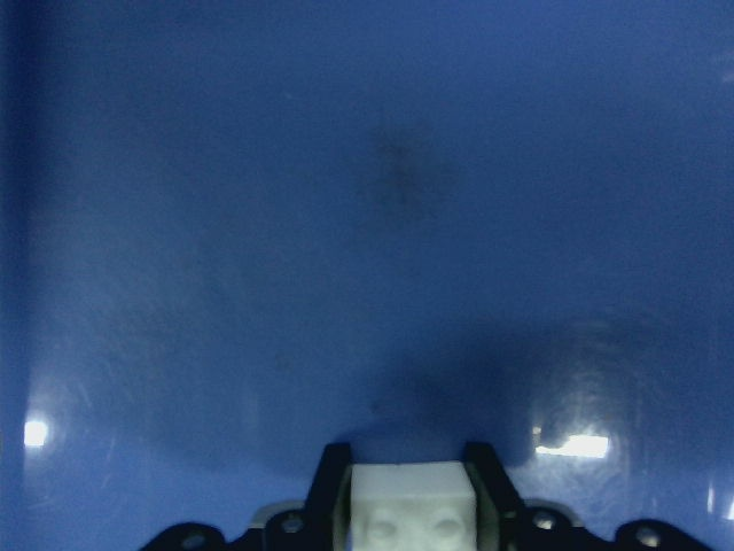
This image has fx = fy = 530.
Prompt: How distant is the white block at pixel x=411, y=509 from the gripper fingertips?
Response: 2.2 cm

